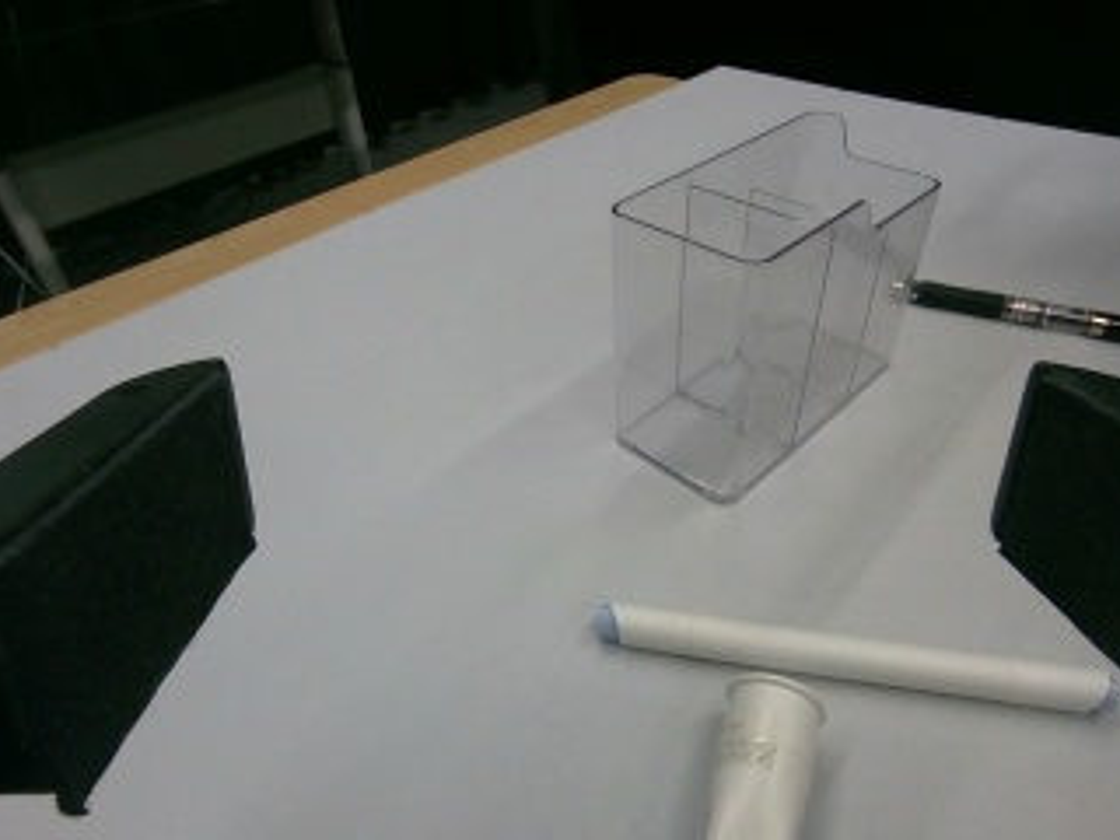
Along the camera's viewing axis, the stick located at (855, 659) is 22.5 cm out.
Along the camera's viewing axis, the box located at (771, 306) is 23.6 cm out.
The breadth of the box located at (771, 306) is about 14.8 cm.
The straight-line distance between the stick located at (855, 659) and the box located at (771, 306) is 11.0 cm.
